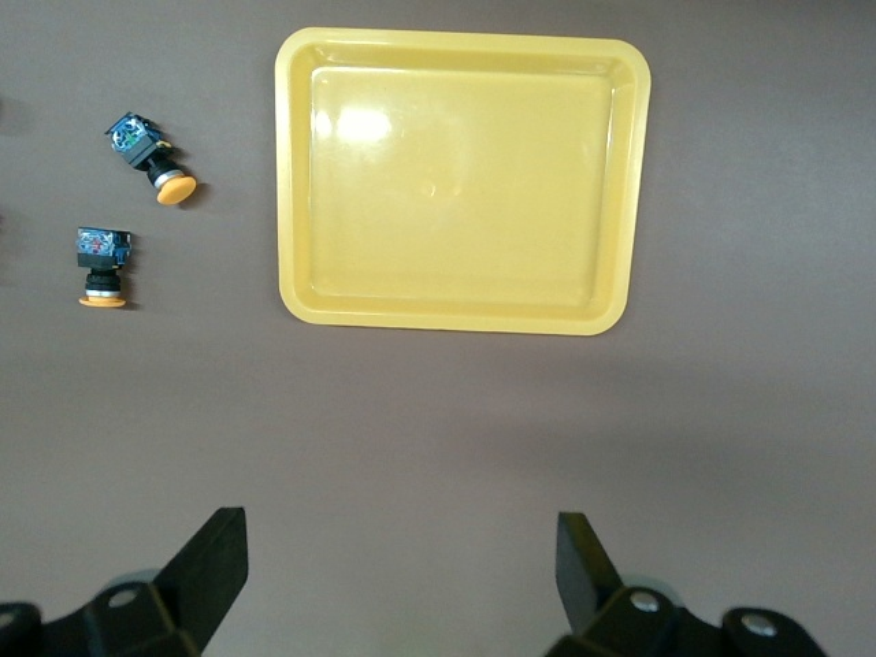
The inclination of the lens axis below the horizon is 78 deg.
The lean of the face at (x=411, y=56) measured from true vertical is 23 deg.
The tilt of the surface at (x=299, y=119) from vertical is 28 deg.
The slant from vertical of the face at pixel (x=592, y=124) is 89 deg.
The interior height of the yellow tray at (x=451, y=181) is 2.7 centimeters.
